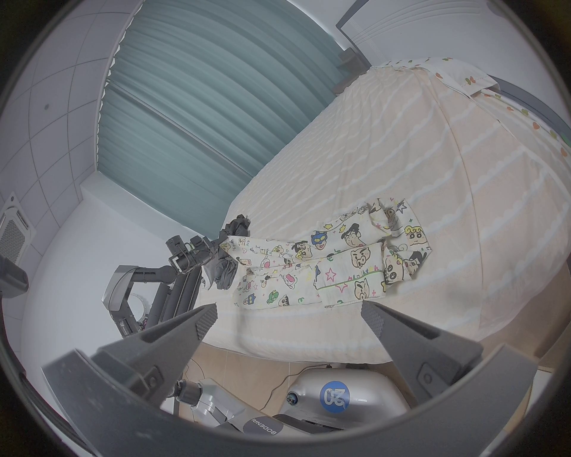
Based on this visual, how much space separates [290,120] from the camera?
1.410 m

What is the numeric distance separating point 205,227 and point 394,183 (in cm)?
290.2

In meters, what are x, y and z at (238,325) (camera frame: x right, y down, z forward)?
(-0.169, 0.353, 0.491)

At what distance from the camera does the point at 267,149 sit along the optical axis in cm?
165.9

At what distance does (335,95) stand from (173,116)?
176.9cm

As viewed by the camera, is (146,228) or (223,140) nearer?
(223,140)

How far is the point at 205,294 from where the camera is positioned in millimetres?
936

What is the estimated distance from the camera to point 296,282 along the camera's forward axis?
38.7cm

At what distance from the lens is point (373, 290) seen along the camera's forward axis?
0.661 ft

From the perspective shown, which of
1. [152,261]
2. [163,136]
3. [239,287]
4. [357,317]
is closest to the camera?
[357,317]

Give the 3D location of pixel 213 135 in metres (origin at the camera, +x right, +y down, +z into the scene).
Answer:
(-0.813, -1.063, 1.494)

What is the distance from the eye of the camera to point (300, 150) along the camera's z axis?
919 mm

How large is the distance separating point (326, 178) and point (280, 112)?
131.5cm

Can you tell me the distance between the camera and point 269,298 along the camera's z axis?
43.5 centimetres

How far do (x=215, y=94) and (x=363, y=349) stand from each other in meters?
2.025

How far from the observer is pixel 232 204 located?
1722 millimetres

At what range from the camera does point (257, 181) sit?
137.1cm

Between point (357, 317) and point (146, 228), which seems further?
point (146, 228)

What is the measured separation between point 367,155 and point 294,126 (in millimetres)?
1372

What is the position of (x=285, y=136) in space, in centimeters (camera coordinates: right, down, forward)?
(0.8, -101.5, 154.4)

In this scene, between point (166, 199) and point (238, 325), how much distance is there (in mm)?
2555

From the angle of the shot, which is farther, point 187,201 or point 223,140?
point 187,201

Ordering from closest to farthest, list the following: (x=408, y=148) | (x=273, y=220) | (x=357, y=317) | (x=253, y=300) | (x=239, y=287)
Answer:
(x=357, y=317) < (x=408, y=148) < (x=253, y=300) < (x=239, y=287) < (x=273, y=220)
